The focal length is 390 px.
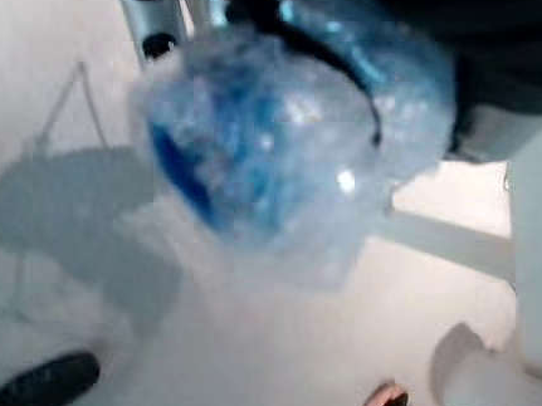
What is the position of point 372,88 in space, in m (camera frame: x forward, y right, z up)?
(0.085, 0.022, 0.025)

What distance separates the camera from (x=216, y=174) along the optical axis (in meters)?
0.080

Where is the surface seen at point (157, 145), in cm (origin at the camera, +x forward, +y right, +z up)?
(8.3, -2.4, 1.2)

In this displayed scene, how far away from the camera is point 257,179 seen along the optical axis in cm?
7.9

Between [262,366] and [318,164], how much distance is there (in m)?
0.739

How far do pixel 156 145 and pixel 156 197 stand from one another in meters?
0.525

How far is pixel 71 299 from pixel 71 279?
0.094 ft

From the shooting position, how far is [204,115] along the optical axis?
0.254 ft

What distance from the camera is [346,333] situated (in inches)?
34.33

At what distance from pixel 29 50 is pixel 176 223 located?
286 millimetres

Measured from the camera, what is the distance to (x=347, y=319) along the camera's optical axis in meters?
0.868

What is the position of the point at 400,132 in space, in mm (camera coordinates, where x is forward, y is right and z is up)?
(91, 30, 16)

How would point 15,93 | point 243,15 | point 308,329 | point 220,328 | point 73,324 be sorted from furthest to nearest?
point 308,329
point 220,328
point 73,324
point 15,93
point 243,15

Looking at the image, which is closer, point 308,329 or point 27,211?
point 27,211

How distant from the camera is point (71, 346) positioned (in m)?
0.555

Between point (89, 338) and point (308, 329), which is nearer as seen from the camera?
point (89, 338)

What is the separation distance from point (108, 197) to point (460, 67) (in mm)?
537

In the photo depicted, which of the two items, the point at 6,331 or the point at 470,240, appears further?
the point at 470,240

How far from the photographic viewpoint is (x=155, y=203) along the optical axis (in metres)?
0.585

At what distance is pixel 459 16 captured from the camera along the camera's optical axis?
6.3cm

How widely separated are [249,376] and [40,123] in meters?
0.540

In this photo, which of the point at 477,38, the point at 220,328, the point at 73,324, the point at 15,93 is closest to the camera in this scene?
the point at 477,38

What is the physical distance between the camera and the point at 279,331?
29.92 inches
